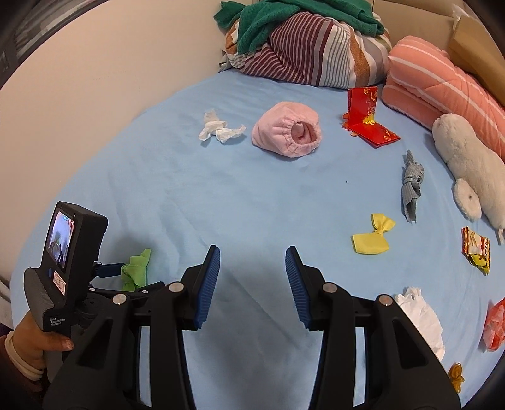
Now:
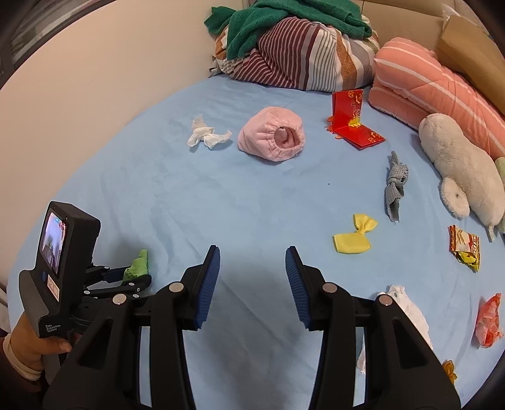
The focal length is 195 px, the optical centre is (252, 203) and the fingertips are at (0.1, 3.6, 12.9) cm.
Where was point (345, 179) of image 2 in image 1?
[362, 177]
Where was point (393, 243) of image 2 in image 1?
[410, 244]
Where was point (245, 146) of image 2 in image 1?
[259, 141]
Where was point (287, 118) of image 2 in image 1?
[304, 113]
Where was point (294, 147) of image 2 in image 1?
[311, 143]
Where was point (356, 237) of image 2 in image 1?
[375, 237]
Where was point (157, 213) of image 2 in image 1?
[168, 210]
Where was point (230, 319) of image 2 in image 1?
[244, 319]
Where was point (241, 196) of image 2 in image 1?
[256, 192]
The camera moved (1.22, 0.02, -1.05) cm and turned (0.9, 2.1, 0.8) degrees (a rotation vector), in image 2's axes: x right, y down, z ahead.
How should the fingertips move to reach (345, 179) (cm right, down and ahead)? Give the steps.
Same point in image 1: (362, 177)
Lens distortion: too large to triangulate
Depth ≈ 27.7 cm
Right of the camera ≈ 14.4 cm
Down from the camera ≈ -3.7 cm
From the fingertips = (right, down, depth) - fingertips = (14.4, -3.7, 27.7) - (0.1, 3.6, 12.9) = (14.3, -7.3, 14.8) cm
Between the fingers? no
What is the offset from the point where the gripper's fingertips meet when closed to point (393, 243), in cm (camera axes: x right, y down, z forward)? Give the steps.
Same point in image 1: (410, 244)
Lens distortion: too large to triangulate
Depth ≈ 20.6 cm
Right of the camera ≈ 18.8 cm
Down from the camera ≈ 5.4 cm
From the fingertips = (right, down, depth) - fingertips = (18.8, 5.4, 20.6) - (0.1, 3.6, 12.9) = (18.7, 1.8, 7.7) cm
Between the fingers? no
